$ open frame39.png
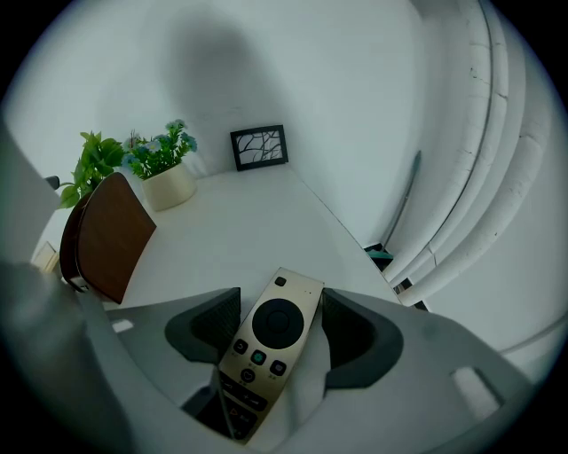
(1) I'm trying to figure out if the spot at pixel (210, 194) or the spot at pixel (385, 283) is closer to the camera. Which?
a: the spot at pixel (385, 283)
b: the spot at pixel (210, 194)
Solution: a: the spot at pixel (385, 283)
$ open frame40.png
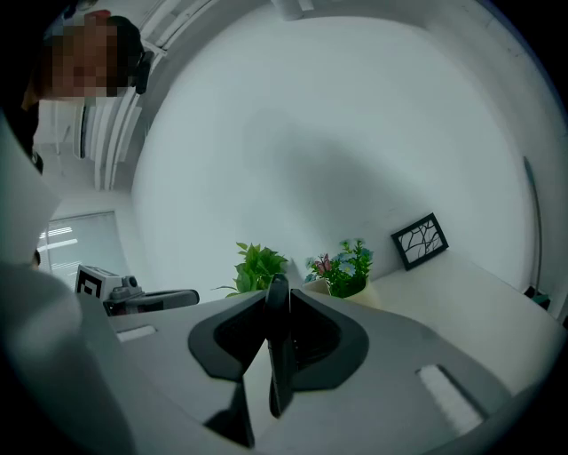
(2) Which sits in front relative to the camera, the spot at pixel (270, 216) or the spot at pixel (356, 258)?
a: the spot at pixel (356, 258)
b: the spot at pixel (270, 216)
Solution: a: the spot at pixel (356, 258)
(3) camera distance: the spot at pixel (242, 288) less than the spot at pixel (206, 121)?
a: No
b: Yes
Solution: b: Yes
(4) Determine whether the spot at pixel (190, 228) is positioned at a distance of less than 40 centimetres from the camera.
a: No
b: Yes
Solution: a: No
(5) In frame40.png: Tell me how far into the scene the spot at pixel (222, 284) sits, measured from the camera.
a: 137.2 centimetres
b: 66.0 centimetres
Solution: b: 66.0 centimetres
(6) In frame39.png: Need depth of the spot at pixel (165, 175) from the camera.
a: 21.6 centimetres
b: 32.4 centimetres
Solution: a: 21.6 centimetres
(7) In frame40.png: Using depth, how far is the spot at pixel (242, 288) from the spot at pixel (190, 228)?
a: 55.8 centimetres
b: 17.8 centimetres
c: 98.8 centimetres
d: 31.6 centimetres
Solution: a: 55.8 centimetres
